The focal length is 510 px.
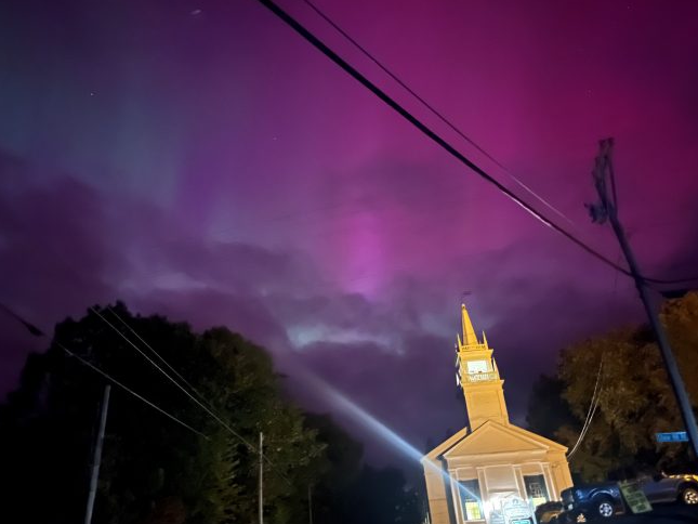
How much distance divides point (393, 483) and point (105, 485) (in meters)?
54.6

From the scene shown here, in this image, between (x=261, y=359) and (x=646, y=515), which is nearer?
(x=646, y=515)

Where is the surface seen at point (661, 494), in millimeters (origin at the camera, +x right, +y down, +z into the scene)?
(12425, 9236, 20580)

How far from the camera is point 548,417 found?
192 feet

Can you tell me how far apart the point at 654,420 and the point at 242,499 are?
2870 centimetres

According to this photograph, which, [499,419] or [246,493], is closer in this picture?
[246,493]

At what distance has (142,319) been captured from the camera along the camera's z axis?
33.7 meters

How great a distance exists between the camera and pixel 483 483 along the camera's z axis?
139 ft

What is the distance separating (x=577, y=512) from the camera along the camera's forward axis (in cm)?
2303

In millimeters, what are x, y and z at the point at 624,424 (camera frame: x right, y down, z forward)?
(19735, 11669, 36996)

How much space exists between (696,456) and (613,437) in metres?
31.4

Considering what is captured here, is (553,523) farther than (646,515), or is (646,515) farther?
(553,523)

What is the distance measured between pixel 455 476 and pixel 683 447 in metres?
16.9

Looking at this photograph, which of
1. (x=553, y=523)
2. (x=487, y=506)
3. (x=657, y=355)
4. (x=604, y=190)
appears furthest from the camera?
(x=487, y=506)

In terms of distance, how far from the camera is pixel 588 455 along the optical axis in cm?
4503

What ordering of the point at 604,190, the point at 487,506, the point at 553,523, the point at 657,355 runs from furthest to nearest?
1. the point at 487,506
2. the point at 657,355
3. the point at 553,523
4. the point at 604,190

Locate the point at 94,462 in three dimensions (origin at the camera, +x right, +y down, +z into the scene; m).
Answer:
(-7.84, 6.18, 15.63)

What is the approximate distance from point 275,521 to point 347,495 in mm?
27359

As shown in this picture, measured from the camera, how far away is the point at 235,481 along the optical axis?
34.3 meters

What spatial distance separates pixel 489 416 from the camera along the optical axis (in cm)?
4782

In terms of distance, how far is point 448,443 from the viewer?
4604 cm

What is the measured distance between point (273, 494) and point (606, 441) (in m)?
26.3

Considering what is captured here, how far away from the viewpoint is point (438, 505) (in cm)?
4390
